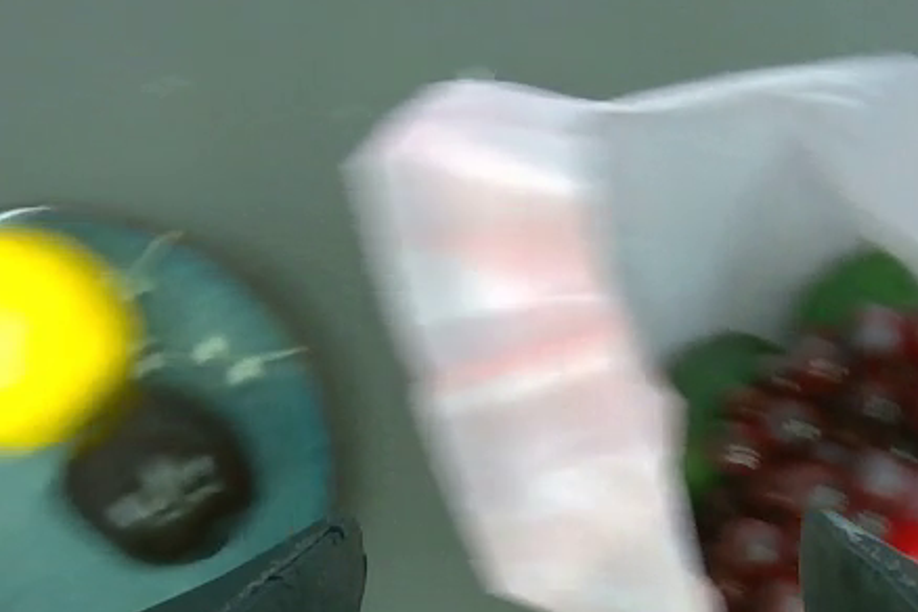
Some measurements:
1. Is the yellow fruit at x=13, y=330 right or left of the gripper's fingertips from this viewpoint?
Left.
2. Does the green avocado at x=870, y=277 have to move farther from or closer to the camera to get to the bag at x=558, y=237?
Closer.
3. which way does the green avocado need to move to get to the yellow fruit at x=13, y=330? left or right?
Left.
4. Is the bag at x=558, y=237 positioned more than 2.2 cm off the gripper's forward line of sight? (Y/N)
N.
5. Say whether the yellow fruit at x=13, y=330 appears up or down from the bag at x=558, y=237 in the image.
Down.
